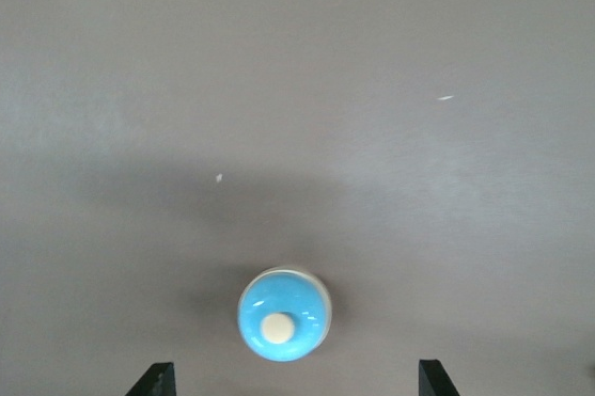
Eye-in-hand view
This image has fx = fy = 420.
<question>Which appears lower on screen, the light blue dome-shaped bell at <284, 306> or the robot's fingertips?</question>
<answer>the robot's fingertips</answer>
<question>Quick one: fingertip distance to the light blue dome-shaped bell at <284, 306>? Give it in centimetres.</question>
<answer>9.1</answer>
